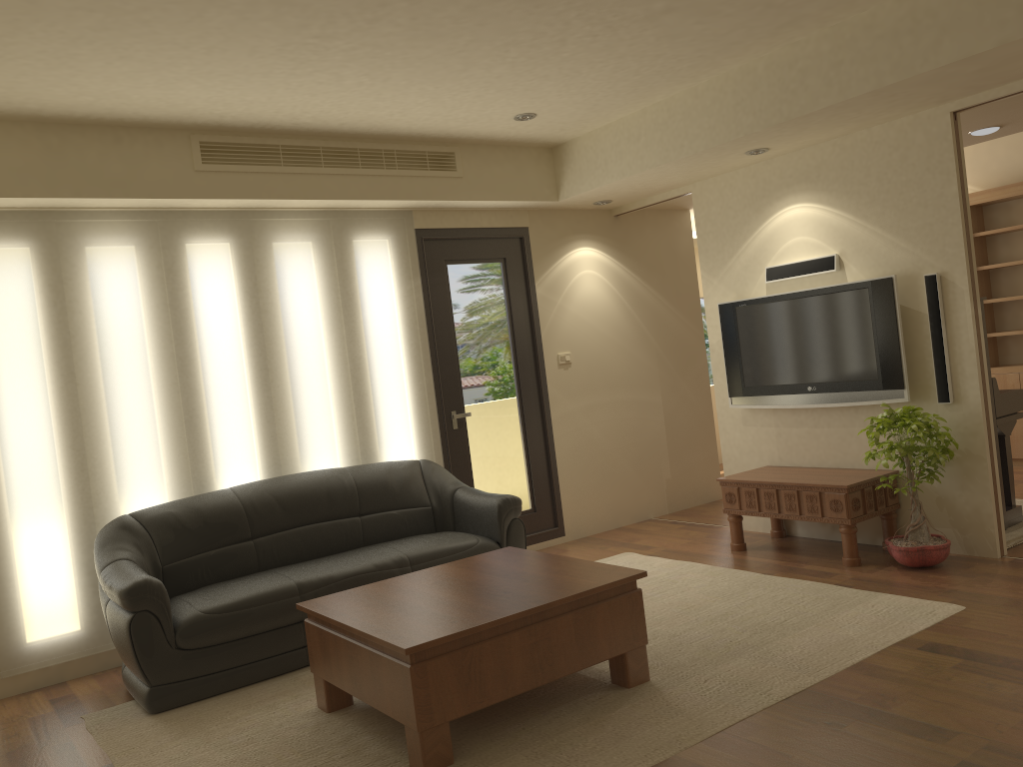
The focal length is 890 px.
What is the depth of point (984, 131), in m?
5.89
